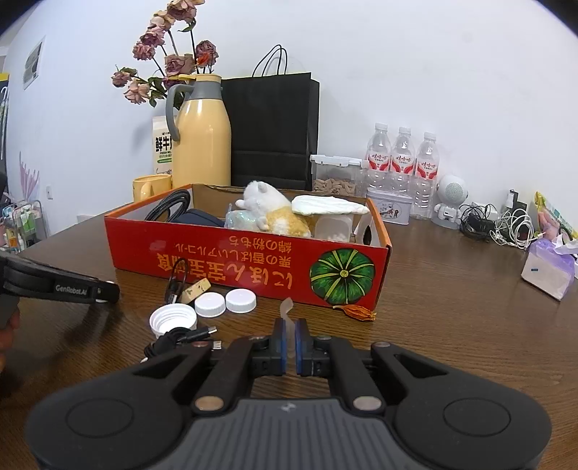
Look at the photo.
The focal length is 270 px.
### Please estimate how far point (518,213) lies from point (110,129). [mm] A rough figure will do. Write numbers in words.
one thousand four hundred fifty-two millimetres

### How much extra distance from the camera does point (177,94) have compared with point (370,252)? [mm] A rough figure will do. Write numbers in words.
three hundred eighty-four millimetres

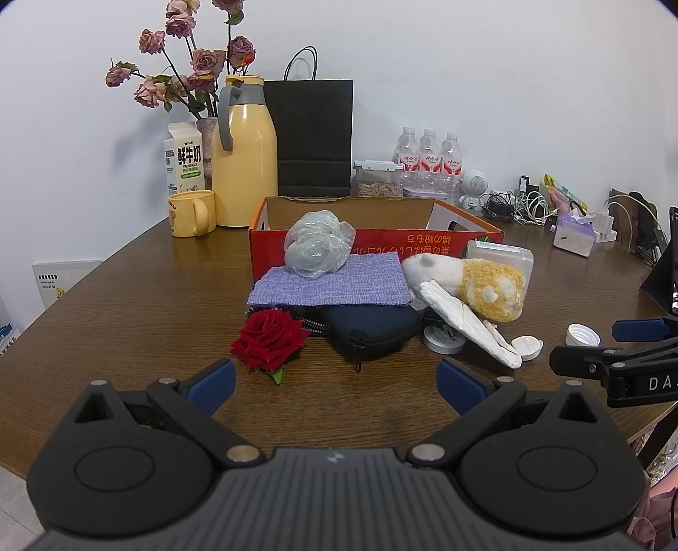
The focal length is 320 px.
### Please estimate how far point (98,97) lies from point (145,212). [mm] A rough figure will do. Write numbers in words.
four hundred thirty-six millimetres

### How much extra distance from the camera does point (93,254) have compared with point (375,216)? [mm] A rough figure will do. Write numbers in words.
two hundred seventy millimetres

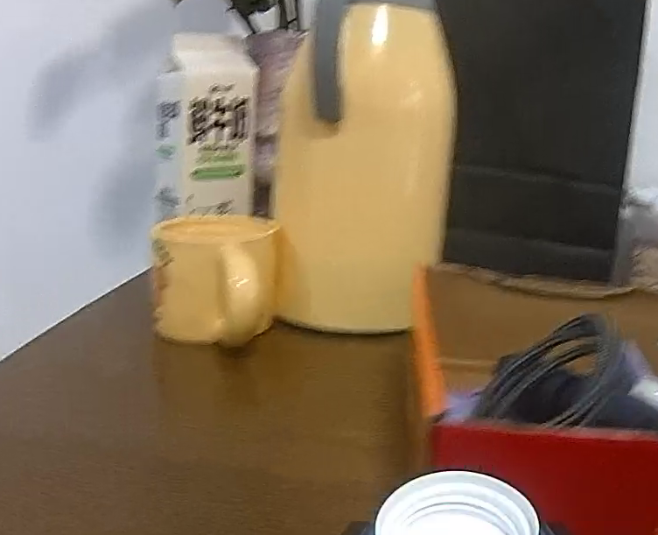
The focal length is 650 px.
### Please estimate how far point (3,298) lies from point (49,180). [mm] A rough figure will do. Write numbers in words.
one hundred eighty-nine millimetres

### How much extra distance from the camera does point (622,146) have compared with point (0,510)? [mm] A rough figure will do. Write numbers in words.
two hundred ninety-nine millimetres

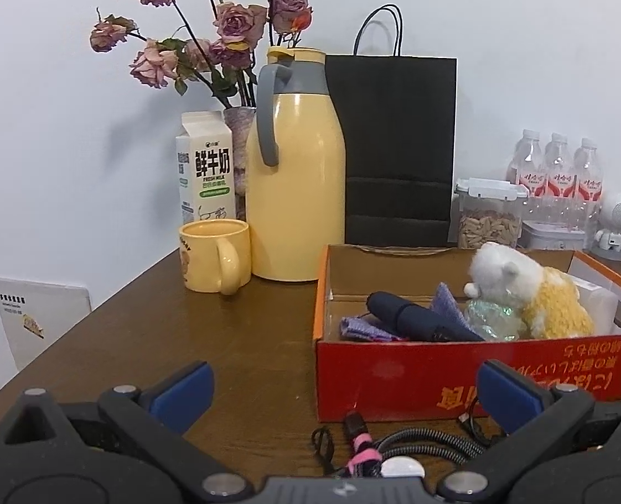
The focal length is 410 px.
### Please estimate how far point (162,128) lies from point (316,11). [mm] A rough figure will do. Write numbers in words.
three hundred eighty-five millimetres

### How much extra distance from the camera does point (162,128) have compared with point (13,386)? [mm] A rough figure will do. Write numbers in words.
four hundred eighty-eight millimetres

